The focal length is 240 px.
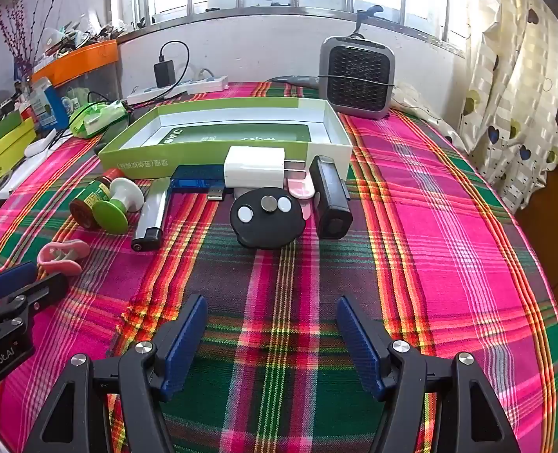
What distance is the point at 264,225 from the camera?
0.144 m

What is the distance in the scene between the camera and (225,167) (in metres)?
0.148

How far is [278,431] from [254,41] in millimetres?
689

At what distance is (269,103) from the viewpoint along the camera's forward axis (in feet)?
0.943

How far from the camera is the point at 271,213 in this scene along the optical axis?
0.146 metres

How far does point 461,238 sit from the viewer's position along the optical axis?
160mm

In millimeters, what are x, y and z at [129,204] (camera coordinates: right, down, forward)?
(-114, -18, 158)

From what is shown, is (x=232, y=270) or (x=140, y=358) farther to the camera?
(x=232, y=270)

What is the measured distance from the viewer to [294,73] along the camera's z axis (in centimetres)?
52.9

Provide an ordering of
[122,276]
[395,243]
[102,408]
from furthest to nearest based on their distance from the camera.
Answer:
[395,243] > [122,276] > [102,408]

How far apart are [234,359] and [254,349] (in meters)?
0.011

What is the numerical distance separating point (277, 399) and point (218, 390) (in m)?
0.027

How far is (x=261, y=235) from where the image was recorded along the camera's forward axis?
14.2 cm

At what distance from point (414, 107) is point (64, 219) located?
23.34 inches

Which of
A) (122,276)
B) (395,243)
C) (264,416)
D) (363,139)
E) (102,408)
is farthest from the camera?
(363,139)

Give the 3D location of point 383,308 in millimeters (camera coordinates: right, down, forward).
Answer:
(58, 45, 120)

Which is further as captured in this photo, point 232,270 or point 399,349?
point 232,270

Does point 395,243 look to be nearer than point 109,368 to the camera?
No

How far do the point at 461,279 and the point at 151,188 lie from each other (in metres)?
0.250

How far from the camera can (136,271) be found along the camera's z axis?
0.432 feet

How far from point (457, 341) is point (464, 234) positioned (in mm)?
104

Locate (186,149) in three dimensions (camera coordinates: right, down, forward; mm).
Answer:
(-76, -65, 184)

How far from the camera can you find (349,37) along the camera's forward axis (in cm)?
26.7
